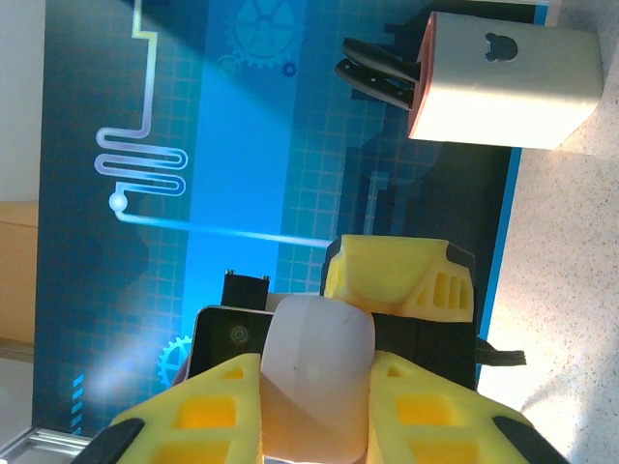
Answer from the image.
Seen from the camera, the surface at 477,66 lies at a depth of 0.45 m.
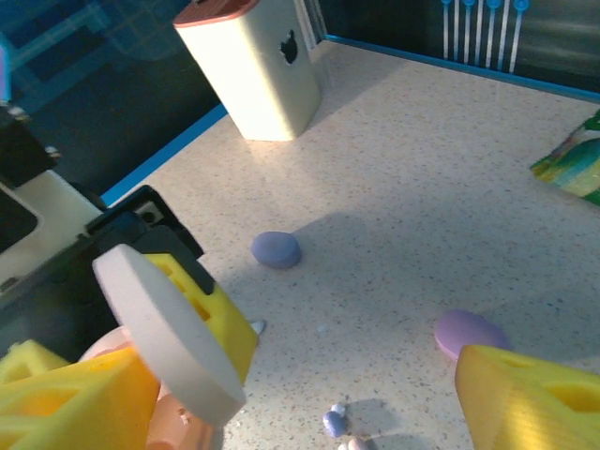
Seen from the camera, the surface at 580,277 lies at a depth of 0.33 m.
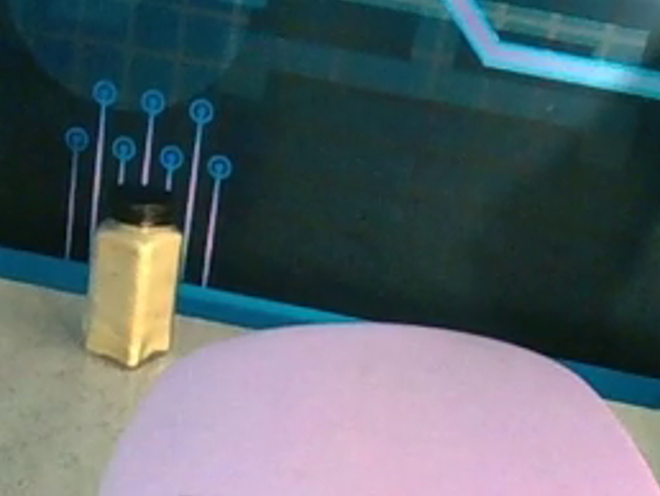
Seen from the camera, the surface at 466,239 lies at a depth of 0.73 m.
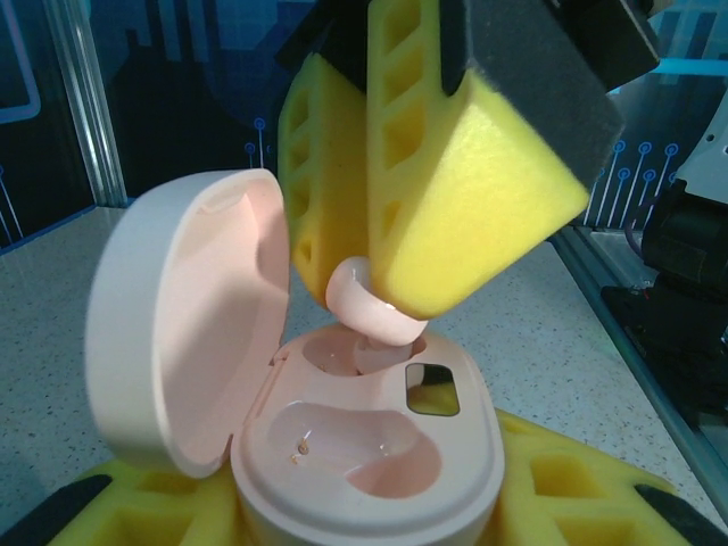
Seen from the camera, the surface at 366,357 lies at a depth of 0.08 m.
